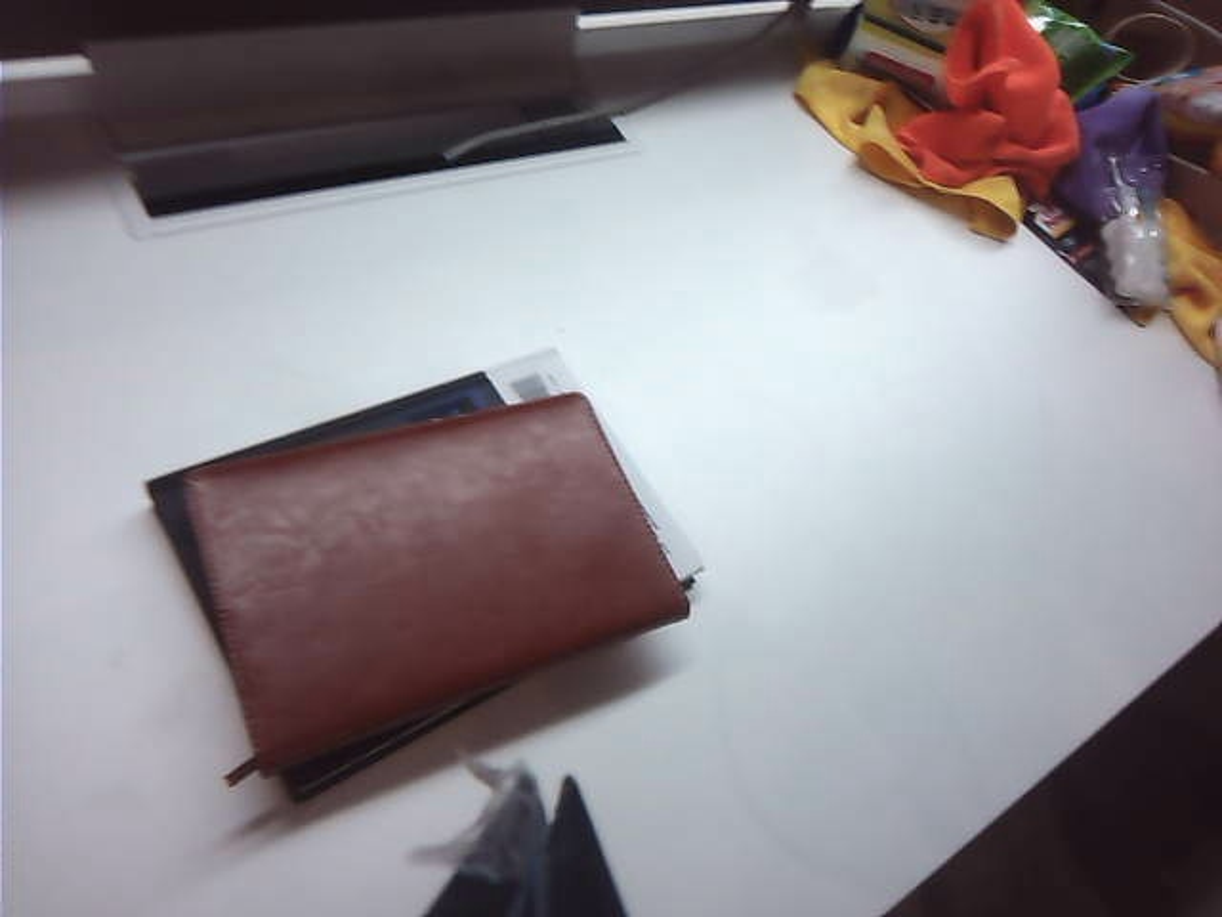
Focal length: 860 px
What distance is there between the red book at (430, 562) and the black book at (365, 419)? 11 centimetres
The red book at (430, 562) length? 22 centimetres
